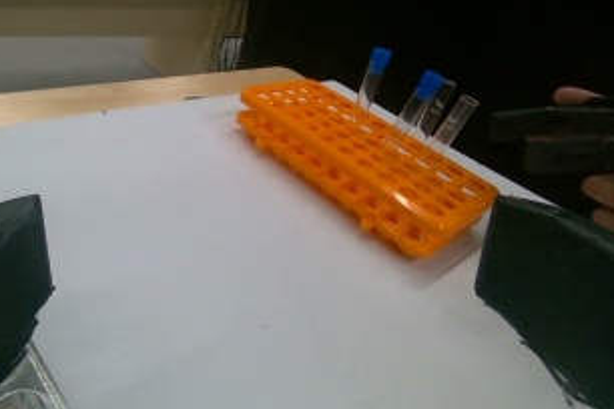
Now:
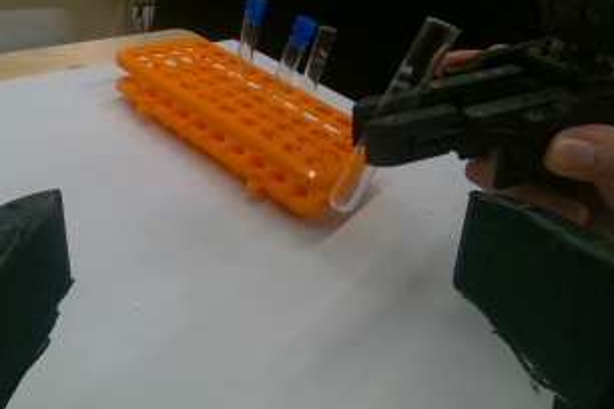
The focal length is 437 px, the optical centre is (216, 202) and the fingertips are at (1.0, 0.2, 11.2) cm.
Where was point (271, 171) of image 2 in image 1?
[384, 211]
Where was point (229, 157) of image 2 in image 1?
[343, 194]
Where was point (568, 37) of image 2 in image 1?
out of view
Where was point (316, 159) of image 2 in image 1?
[430, 204]
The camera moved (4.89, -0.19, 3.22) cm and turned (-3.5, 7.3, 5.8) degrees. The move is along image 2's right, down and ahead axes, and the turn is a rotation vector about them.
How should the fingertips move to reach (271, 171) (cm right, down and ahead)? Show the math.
Match in image 1: (384, 211)
Lens distortion: small
With the camera's turn undone = (384, 211) rotated by (3.5, -7.3, -5.8) degrees = (322, 171)
Shift in x = 322 - 271 = 51 px
Pixels from centre = 322 - 216 = 106 px
Depth = (focal length * move right - pixels from centre * move ahead) / shift = (437 * 4.89 - 106 * 3.22) / 51 = (2136.93 - 341.32) / 51 = 1795.61 / 51 = 35.2 cm
Right of the camera = (x - centre x) * depth / focal length = (271 - 216) * 35.2 / 437 = 4.4 cm
Down from the camera = (y - centre y) * depth / focal length = (171 - 202) * 35.2 / 437 = -2.5 cm
From the fingertips = (right, down, depth) - fingertips = (4.4, -2.5, 35.2) - (1.0, 0.2, 11.2) = (3.4, -2.7, 24.0) cm
Between the fingers? no
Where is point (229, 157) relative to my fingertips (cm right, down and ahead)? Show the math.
Match in image 1: (343, 194)
Lens distortion: small
With the camera's turn undone = (343, 194) rotated by (3.5, -7.3, -5.8) degrees = (282, 158)
Shift in x = 282 - 229 = 53 px
Pixels from centre = 282 - 216 = 66 px
Depth = (focal length * move right - pixels from centre * move ahead) / shift = (437 * 4.89 - 66 * 3.22) / 53 = (2136.93 - 212.52) / 53 = 1924.41 / 53 = 36.3 cm
Right of the camera = (x - centre x) * depth / focal length = (229 - 216) * 36.3 / 437 = 1.1 cm
Down from the camera = (y - centre y) * depth / focal length = (157 - 202) * 36.3 / 437 = -3.7 cm
From the fingertips = (right, down, depth) - fingertips = (1.1, -3.7, 36.3) - (1.0, 0.2, 11.2) = (0.1, -3.9, 25.1) cm
Between the fingers? no
